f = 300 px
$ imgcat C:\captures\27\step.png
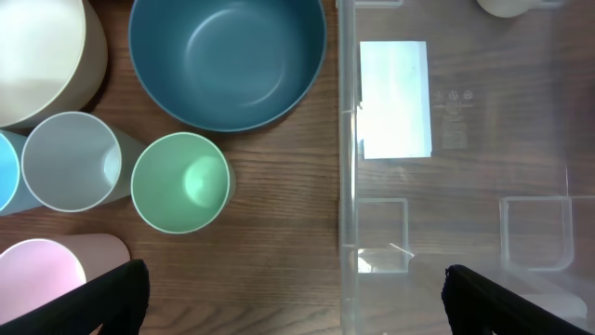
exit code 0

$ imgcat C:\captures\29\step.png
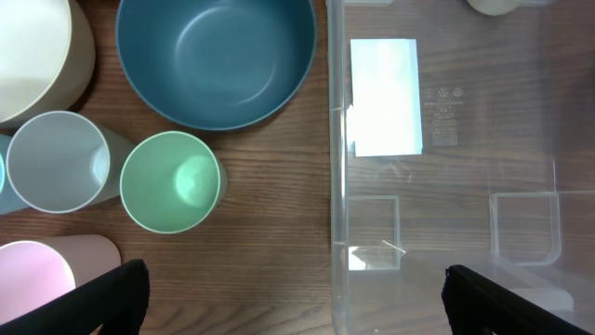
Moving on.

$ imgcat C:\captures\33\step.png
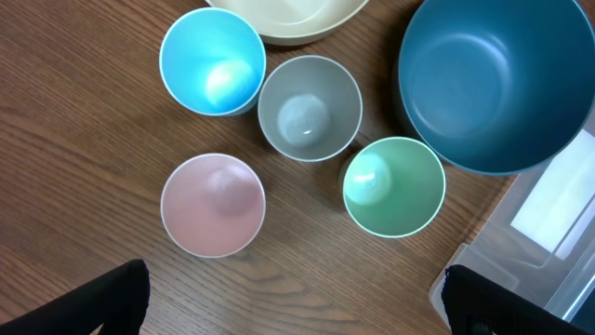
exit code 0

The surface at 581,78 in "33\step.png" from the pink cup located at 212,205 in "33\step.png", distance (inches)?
13.6 inches

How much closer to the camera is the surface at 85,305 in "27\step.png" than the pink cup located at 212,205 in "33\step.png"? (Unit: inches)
8.9 inches

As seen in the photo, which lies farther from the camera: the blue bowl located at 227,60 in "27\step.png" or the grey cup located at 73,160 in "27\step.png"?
the blue bowl

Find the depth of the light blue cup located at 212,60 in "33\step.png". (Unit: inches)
11.1 inches

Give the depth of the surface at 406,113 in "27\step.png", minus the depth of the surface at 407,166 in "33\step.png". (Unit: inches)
1.7 inches

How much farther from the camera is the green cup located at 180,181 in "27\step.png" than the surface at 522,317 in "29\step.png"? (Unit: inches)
9.4 inches

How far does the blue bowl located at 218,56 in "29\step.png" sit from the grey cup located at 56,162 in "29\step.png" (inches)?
7.1 inches

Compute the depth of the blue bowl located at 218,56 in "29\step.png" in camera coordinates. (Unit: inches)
12.4 inches

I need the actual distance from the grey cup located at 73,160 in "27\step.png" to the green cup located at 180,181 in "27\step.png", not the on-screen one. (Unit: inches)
3.7 inches

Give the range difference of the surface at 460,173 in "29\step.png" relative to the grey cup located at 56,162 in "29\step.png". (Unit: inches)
2.1 inches

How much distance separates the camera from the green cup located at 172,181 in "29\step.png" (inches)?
11.8 inches

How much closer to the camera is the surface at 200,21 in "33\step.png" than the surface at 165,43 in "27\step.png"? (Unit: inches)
2.5 inches

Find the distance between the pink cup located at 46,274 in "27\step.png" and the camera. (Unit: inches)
10.6 inches

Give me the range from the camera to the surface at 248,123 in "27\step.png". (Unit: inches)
11.8 inches

